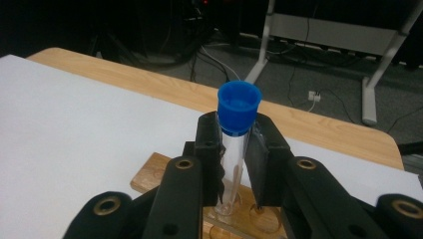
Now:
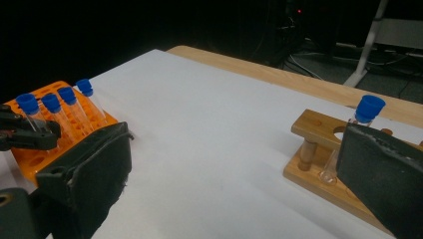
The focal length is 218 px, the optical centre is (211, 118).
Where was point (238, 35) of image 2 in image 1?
[144, 27]
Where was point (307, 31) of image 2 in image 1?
[215, 22]
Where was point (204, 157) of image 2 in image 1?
[51, 217]
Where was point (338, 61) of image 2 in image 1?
[244, 51]
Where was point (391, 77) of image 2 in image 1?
[286, 64]
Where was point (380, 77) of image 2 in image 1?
[278, 65]
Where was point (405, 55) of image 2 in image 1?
[294, 44]
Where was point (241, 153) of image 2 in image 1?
hidden
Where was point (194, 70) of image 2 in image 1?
[61, 84]
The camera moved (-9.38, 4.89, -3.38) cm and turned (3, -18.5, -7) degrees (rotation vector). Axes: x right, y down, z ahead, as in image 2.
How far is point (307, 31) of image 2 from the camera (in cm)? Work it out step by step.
In image 1: (215, 22)
Lens distortion: small
With the camera's turn undone = (215, 22) rotated by (-3, 18.5, 7) degrees = (299, 35)
Parallax in x = 299 − 307 = -8 px, too small to triangulate
Depth ≈ 199.6 cm
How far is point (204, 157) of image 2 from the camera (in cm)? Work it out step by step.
In image 1: (51, 217)
Lens distortion: small
With the camera's turn undone = (51, 217) rotated by (-3, 18.5, 7) degrees = (130, 200)
Parallax in x = 130 − 204 = -74 px
Pixels from centre = 130 − 211 = -81 px
Depth = (focal length × move right − pixels from centre × move ahead) ÷ parallax = (218 × (-9.38) − (-81) × (-3.38)) ÷ (-74) = (-2044.84 − 273.78) ÷ (-74) = -2318.62 ÷ (-74) = 31.3 cm
